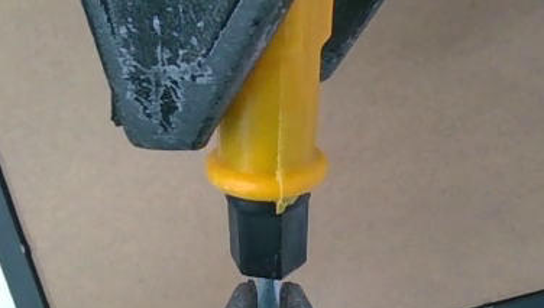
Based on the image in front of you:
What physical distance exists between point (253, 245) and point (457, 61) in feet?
0.74

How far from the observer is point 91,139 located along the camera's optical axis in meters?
0.33

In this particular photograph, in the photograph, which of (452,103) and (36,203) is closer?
(452,103)

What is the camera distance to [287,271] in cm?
10.8

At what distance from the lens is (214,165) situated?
10.0 centimetres

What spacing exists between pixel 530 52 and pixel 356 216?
0.375ft

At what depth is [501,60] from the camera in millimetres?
302

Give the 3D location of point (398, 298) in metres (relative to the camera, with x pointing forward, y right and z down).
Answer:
(0.313, 0.065, 0.074)

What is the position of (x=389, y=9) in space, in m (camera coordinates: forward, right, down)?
(0.305, 0.056, -0.068)

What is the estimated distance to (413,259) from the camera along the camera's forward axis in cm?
31.1

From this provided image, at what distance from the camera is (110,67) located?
8.9cm

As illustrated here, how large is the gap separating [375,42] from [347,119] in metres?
0.04

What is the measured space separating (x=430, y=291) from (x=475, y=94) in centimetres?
10.0

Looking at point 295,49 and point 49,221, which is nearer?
point 295,49

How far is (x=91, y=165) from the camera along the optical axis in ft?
1.07

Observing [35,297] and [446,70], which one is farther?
[35,297]

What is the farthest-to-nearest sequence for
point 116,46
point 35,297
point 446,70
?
point 35,297, point 446,70, point 116,46

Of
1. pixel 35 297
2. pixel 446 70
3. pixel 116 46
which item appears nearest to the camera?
pixel 116 46

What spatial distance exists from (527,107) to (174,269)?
7.62 inches

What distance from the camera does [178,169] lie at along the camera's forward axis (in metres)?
0.32

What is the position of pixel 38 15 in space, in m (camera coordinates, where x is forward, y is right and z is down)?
(0.323, -0.117, -0.069)

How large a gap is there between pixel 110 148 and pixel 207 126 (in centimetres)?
24.6

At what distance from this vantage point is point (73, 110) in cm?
32.5
